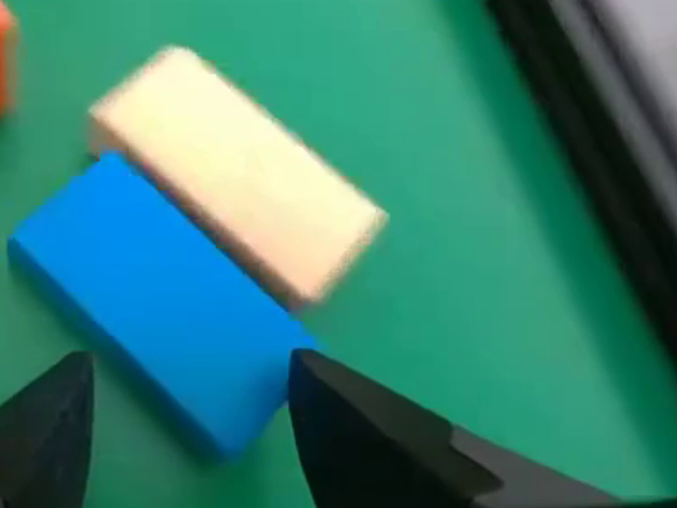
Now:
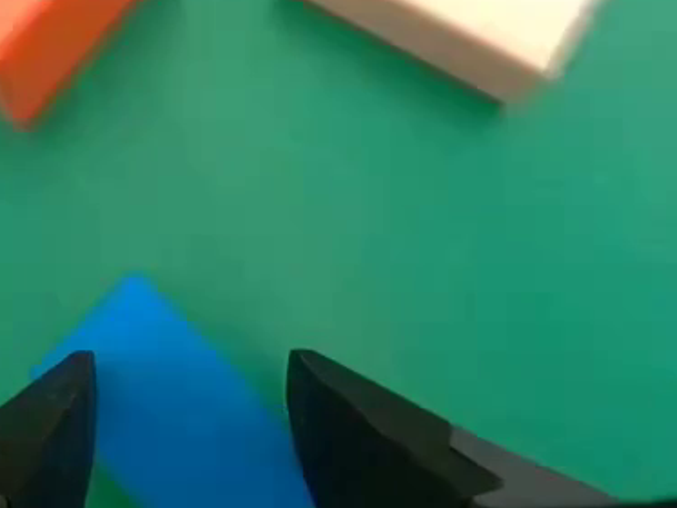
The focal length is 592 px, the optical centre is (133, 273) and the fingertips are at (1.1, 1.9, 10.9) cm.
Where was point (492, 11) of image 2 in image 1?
[274, 228]
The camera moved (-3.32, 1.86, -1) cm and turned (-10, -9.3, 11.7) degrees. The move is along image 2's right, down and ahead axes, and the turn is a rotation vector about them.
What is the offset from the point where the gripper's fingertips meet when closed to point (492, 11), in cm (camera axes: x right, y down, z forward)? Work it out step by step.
Same point in image 1: (274, 228)
Lens distortion: small
With the camera's turn undone = (274, 228) rotated by (10, 9.3, -11.7) degrees = (362, 76)
Disparity in x = 362 - 492 = -130 px
Pixels from centre = 362 - 133 = 229 px
Depth = (focal length * move right - pixels from centre * move ahead) / disparity = (592 * (-3.32) - 229 * (-1)) / (-130) = (-1965.44 - (-229)) / (-130) = -1736.44 / (-130) = 13.4 cm
Right of the camera ≈ 8.3 cm
Down from the camera ≈ -6.0 cm
Offset = (right, down, depth) - fingertips = (8.3, -6.0, 13.4) - (1.1, 1.9, 10.9) = (7.2, -7.9, 2.5) cm
Would the fingertips close on that exact spot? no
